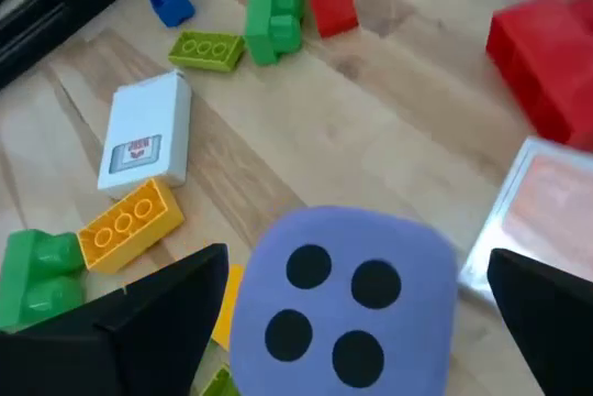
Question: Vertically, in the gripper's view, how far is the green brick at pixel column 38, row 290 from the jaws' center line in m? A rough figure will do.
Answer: down by 0.08 meters

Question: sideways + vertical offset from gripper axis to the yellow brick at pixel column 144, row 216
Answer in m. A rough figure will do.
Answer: left by 0.13 meters, down by 0.04 meters

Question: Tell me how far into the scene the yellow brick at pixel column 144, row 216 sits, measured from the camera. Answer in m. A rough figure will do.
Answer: 0.23 meters

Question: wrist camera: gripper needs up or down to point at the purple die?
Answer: down

